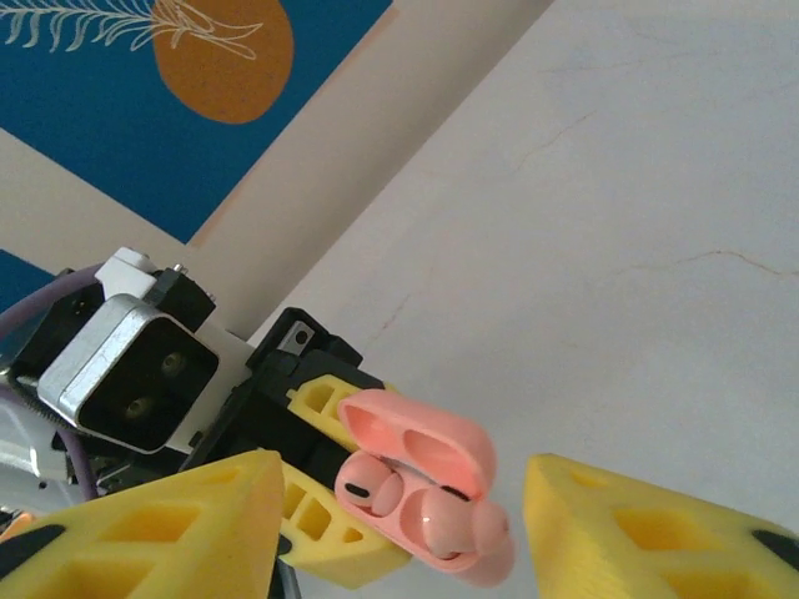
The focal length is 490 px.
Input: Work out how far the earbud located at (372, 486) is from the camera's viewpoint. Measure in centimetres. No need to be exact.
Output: 15 cm from the camera.
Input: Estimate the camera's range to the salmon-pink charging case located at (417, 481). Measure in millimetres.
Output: It's 145 mm away.
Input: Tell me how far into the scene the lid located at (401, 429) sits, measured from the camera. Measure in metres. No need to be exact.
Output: 0.14 m from the camera.
